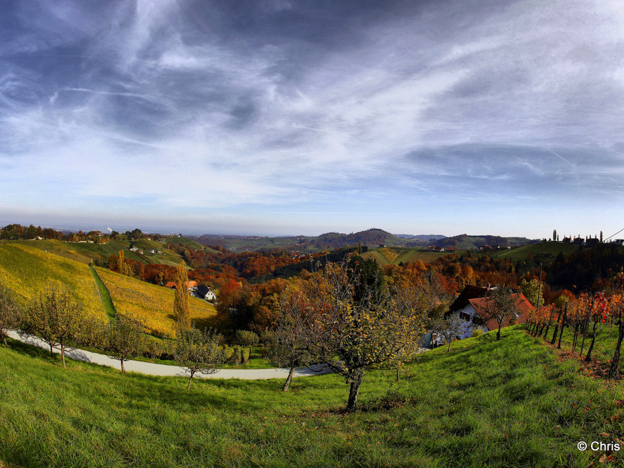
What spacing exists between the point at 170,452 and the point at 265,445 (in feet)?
6.51

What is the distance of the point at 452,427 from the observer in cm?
695

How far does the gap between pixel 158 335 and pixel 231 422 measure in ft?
141

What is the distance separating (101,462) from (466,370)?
1880cm

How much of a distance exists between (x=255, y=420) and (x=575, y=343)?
19.0 m

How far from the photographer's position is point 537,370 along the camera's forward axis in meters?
11.4

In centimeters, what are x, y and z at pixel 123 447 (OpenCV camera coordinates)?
(-371, 426, 577)

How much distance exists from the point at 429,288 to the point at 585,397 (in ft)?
172

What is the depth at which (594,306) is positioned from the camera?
55.1 feet

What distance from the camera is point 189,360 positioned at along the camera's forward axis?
77.5 feet

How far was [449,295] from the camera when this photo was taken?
62.1 metres

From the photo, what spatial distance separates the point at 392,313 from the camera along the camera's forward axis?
1312cm

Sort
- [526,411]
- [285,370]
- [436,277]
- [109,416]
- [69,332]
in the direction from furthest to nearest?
[436,277]
[285,370]
[69,332]
[109,416]
[526,411]

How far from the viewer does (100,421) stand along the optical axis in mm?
7441

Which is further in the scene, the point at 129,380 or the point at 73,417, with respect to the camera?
the point at 129,380

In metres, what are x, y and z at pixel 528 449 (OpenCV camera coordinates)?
(4.17, 4.15, 5.22)

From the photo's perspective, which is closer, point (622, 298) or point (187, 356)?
point (622, 298)

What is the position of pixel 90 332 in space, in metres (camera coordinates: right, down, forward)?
(-18.85, 8.53, 25.05)

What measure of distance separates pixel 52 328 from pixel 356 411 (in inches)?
897

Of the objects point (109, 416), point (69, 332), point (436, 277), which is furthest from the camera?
point (436, 277)

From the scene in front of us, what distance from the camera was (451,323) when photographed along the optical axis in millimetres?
31406

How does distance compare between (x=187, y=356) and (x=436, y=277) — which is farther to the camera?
(x=436, y=277)

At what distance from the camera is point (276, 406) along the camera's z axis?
536 inches
